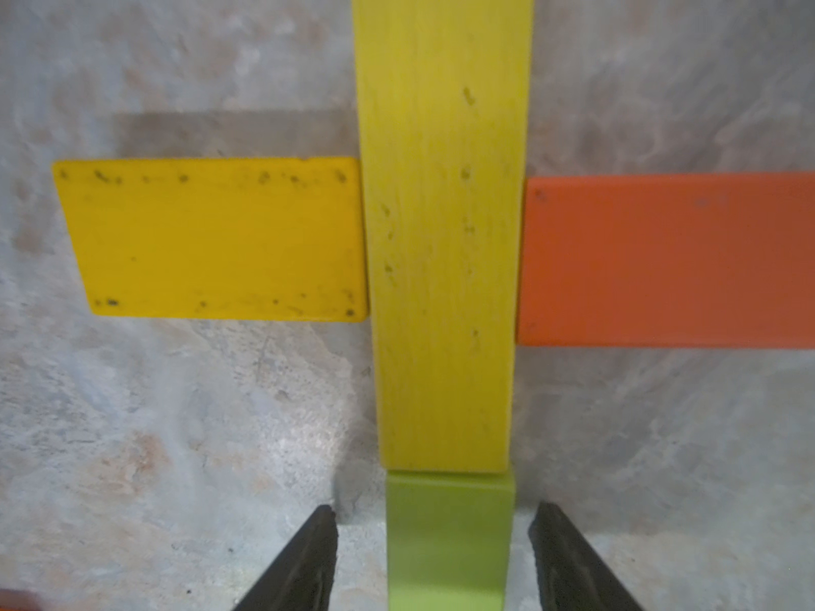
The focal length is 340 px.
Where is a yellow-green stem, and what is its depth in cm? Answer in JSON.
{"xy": [450, 540], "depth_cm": 7.9}
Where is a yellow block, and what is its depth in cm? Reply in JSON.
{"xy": [215, 238], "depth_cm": 6.8}
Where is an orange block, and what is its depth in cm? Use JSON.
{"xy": [697, 258], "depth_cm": 6.2}
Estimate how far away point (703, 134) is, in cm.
7.0
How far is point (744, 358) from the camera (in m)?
0.081
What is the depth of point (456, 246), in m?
0.064
